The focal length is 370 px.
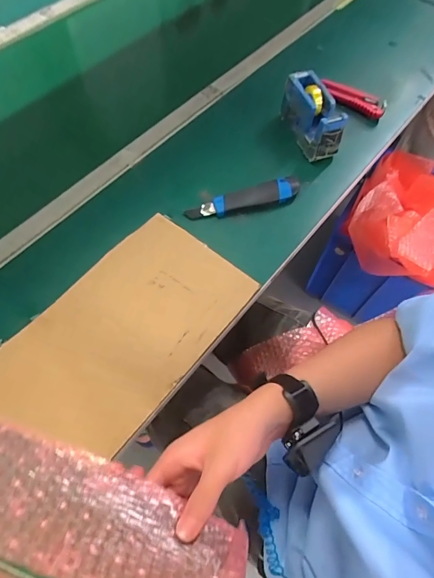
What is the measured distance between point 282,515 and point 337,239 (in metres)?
0.76

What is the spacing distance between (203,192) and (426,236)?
1.817 feet

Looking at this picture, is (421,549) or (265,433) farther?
(265,433)

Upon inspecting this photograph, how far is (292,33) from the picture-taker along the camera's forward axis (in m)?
0.81

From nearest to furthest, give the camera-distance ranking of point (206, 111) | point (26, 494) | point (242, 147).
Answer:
point (26, 494), point (206, 111), point (242, 147)

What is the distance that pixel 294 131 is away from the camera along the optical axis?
65.3 centimetres

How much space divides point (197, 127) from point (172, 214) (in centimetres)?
17.4

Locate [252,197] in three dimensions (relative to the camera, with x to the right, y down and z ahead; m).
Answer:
(0.055, -0.143, 0.574)

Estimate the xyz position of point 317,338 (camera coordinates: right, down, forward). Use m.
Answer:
(0.157, 0.077, 0.576)

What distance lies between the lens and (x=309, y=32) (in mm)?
855

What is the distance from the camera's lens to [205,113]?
0.70 m

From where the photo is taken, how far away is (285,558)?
0.44 meters

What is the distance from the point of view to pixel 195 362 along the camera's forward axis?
0.46 meters

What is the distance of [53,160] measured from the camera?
1.83 m

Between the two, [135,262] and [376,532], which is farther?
[135,262]

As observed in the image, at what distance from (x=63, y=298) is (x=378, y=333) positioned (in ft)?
1.33

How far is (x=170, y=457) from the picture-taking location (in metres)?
0.34

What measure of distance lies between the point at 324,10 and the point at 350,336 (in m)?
0.79

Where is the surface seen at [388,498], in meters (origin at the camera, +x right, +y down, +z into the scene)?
(0.157, 0.192, 0.337)

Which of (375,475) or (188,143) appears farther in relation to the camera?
(188,143)

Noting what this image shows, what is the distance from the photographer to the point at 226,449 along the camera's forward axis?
0.34 metres

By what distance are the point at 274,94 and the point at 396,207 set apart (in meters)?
0.42

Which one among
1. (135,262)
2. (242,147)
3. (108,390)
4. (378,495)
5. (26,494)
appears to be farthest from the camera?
(242,147)
